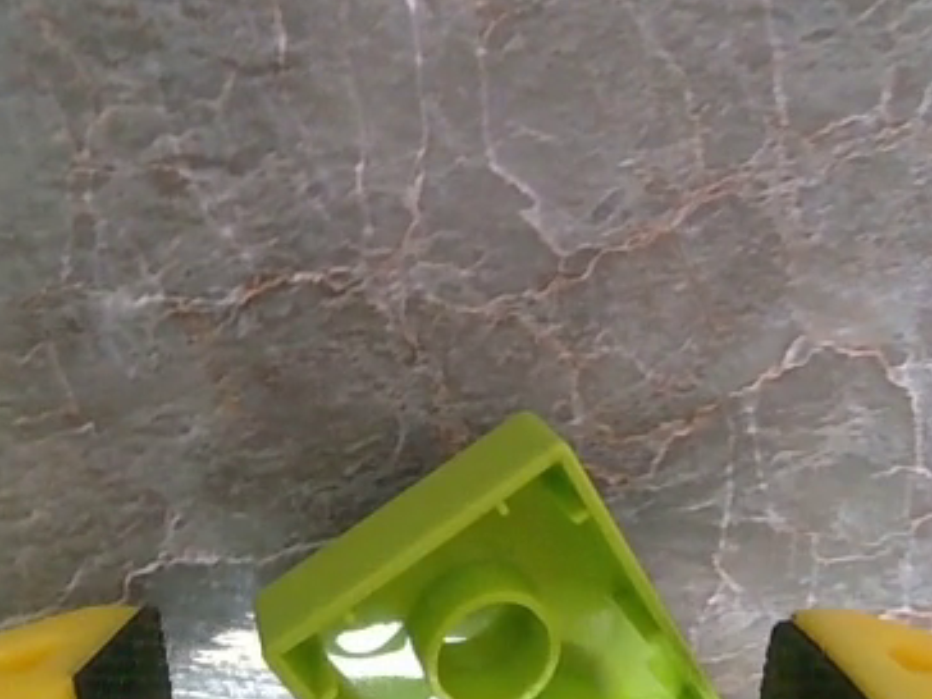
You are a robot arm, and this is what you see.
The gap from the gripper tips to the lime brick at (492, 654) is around 4 mm.
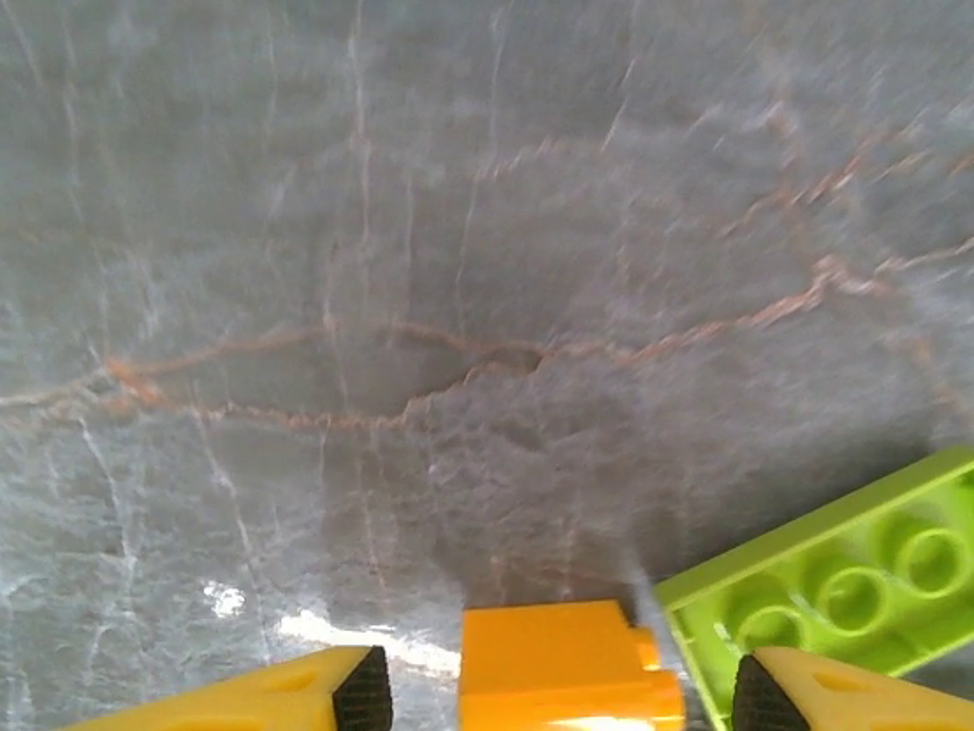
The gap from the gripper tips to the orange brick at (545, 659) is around 14 mm.
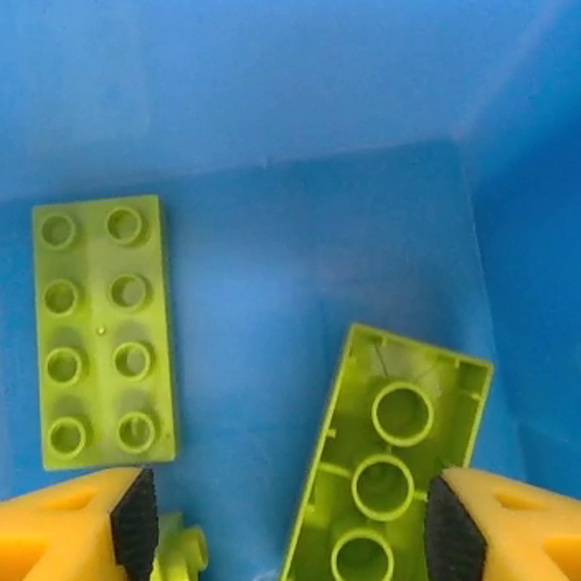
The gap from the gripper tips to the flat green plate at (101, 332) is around 77 mm.
